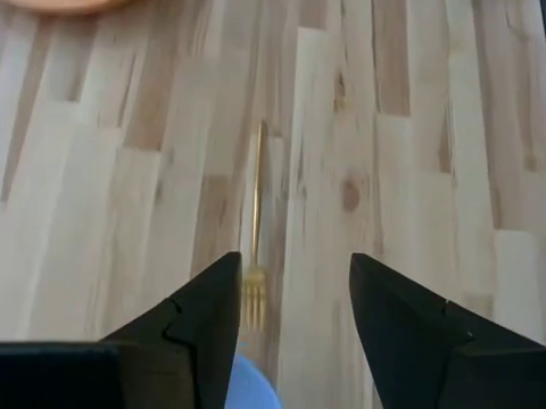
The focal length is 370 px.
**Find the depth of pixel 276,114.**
404 millimeters.

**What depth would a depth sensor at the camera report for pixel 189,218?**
Depth: 360 millimeters.

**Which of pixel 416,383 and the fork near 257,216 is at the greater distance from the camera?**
Looks like the fork near 257,216.

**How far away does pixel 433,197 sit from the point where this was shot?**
I'd say 398 millimeters.

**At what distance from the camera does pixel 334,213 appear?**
Estimated at 379 millimeters.

